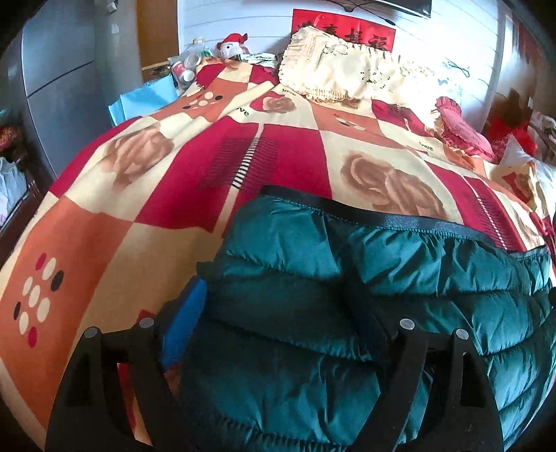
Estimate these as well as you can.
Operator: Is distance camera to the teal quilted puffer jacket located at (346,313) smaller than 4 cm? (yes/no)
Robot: no
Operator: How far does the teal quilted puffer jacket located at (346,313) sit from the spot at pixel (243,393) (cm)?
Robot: 6.6 cm
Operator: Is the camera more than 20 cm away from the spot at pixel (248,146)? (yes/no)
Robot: yes
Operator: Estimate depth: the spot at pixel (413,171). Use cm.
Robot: 30.9 cm
